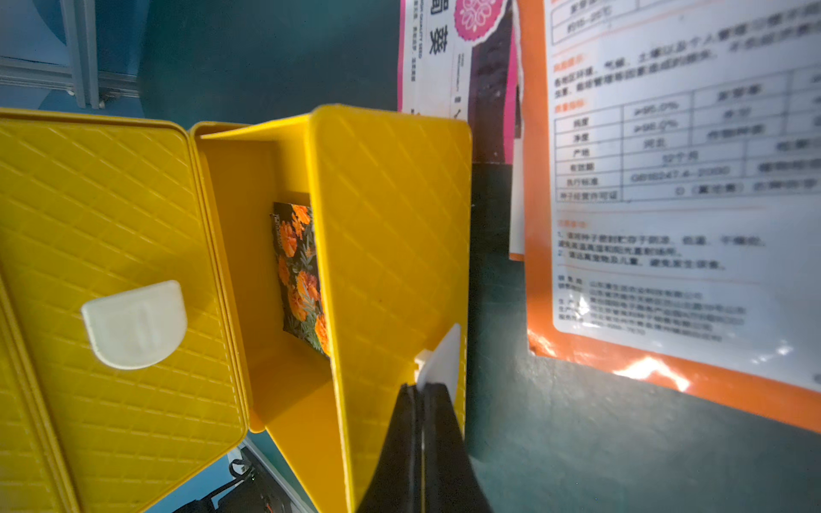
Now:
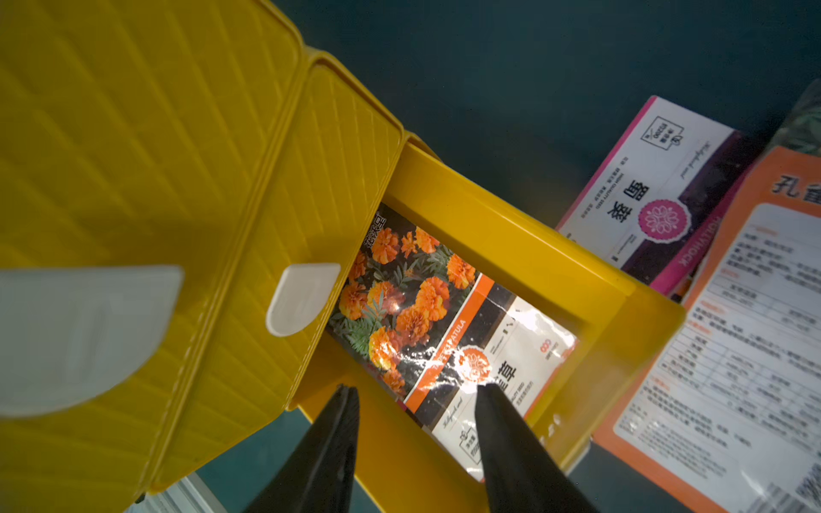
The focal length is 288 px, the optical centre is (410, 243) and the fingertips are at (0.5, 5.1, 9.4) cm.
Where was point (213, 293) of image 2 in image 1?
[7, 355]
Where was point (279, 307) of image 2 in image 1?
[104, 342]
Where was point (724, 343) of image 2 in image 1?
[611, 101]
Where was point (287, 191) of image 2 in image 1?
[37, 240]
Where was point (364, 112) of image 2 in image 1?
[85, 133]
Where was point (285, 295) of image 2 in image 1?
[104, 329]
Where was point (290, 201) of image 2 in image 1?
[50, 247]
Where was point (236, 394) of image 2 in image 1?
[141, 435]
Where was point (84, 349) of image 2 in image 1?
out of view
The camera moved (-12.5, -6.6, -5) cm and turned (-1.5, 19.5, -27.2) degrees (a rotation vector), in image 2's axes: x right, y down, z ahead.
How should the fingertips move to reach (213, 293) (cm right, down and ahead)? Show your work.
In image 1: (7, 355)
Lens distortion: small
Corrected for the turn = (7, 355) rotated by (1.5, -19.5, 27.2) degrees = (-618, 9)
Parallax in x = -618 - 213 = -831 px
Pixels from centre = -618 - 410 = -1028 px
Depth = (focal length * move right - pixels from centre * move ahead) / parallax = (288 * (-12.5) - (-1028) * (-5)) / (-831) = (-3600 - 5140) / (-831) = -8740 / (-831) = 10.5 cm
Right of the camera = (x - centre x) * depth / focal length = (213 - 410) * 10.5 / 288 = -7.2 cm
Down from the camera = (y - centre y) * depth / focal length = (293 - 243) * 10.5 / 288 = 1.8 cm
From the fingertips = (right, down, depth) - fingertips = (-7.2, 1.8, 10.5) - (0.5, 5.1, 9.4) = (-7.7, -3.3, 1.1) cm
Between the fingers? no
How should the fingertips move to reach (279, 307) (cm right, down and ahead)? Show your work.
In image 1: (104, 342)
Lens distortion: small
Corrected for the turn = (104, 342) rotated by (1.5, -19.5, 27.2) degrees = (-267, 109)
Parallax in x = -267 - 279 = -546 px
Pixels from centre = -267 - 410 = -677 px
Depth = (focal length * move right - pixels from centre * move ahead) / parallax = (288 * (-12.5) - (-677) * (-5)) / (-546) = (-3600 - 3385) / (-546) = -6985 / (-546) = 12.8 cm
Right of the camera ≈ -5.8 cm
Down from the camera ≈ 2.6 cm
From the fingertips = (right, down, depth) - fingertips = (-5.8, 2.6, 12.8) - (0.5, 5.1, 9.4) = (-6.3, -2.5, 3.4) cm
Between the fingers? no
